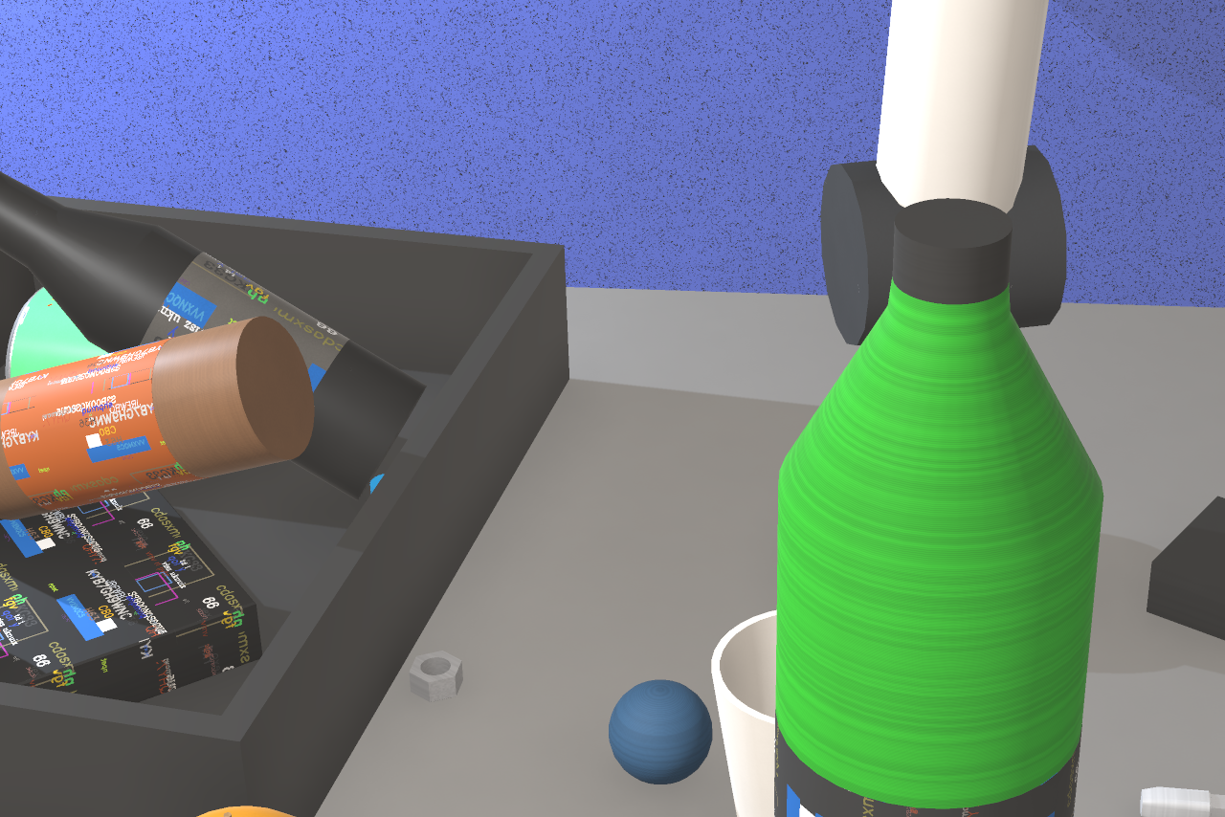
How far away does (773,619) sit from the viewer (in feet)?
2.75

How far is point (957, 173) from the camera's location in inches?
34.45

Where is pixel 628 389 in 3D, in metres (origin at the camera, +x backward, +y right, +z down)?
(-1.151, 0.008, -0.009)

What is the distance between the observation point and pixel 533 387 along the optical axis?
1.10 m

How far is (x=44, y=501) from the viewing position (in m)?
0.97

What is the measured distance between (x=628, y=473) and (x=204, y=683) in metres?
0.24

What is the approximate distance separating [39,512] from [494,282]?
0.863 feet

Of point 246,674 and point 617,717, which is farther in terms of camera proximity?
point 246,674

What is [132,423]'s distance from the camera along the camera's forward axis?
932mm

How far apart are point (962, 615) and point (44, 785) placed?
0.38m

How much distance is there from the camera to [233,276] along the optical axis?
1010mm

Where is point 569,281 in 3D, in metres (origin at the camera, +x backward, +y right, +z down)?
(-1.609, -0.030, -0.089)

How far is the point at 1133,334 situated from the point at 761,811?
1.533ft

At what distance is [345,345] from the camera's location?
1.01m

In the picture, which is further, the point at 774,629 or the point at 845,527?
the point at 774,629

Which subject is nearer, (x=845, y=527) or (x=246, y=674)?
(x=845, y=527)

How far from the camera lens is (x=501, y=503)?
3.483 ft

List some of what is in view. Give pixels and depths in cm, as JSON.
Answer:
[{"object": "bottle", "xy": [936, 556], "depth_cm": 59.1}, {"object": "ball", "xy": [660, 732], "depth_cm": 85.9}]
